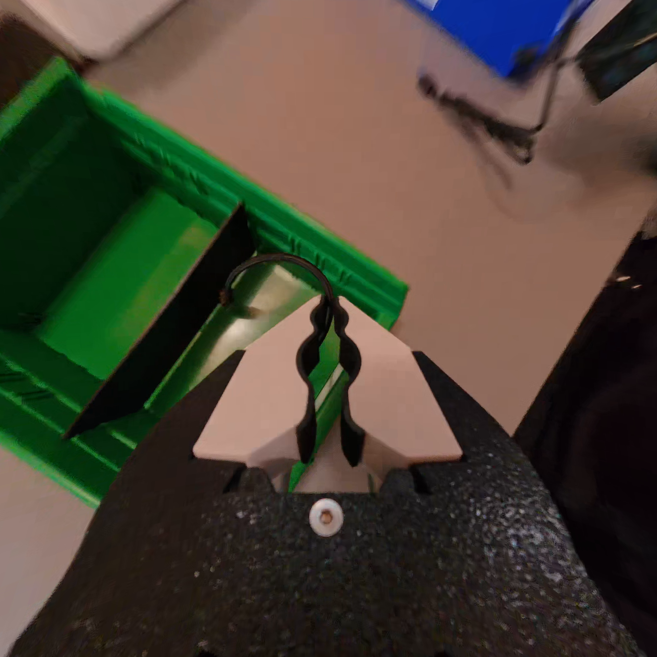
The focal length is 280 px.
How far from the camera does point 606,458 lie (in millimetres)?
299

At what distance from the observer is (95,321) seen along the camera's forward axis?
0.871 feet

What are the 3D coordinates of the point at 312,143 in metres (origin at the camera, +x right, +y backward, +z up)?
(-0.017, -0.302, 0.203)

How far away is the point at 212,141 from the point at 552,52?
1.350ft

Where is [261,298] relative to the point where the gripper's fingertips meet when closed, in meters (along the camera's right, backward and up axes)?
(-0.067, -0.126, 0.016)

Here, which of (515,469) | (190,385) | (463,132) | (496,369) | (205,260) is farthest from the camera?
(463,132)

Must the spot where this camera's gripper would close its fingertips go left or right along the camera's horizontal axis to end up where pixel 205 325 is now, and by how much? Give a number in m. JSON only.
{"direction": "left", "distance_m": 0.121}

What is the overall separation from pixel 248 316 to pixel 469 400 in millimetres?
233

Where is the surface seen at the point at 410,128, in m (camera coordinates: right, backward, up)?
(0.093, -0.311, 0.225)

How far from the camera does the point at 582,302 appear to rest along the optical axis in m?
0.298

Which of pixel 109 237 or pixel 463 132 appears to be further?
pixel 463 132

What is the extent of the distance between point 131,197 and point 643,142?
0.578 m

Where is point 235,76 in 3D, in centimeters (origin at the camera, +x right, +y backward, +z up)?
(-10.3, -30.5, 28.0)

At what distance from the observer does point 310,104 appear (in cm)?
30.7

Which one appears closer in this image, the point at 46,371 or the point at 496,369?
the point at 46,371

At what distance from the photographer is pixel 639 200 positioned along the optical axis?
0.316 m

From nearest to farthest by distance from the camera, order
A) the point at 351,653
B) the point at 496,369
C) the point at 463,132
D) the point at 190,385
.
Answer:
the point at 351,653 < the point at 190,385 < the point at 496,369 < the point at 463,132

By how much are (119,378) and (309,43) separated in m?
0.400

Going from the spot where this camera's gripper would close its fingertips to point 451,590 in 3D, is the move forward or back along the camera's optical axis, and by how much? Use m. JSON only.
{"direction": "back", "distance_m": 0.111}

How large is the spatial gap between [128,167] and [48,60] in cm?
17.8

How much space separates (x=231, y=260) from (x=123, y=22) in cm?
31.1

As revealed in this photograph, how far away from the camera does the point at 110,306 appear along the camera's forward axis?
10.56 inches

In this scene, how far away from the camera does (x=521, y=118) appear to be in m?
0.319

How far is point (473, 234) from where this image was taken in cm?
30.0

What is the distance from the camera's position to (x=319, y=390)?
0.889ft

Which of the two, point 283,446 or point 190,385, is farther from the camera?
point 190,385

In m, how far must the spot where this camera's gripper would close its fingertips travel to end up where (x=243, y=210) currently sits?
0.116
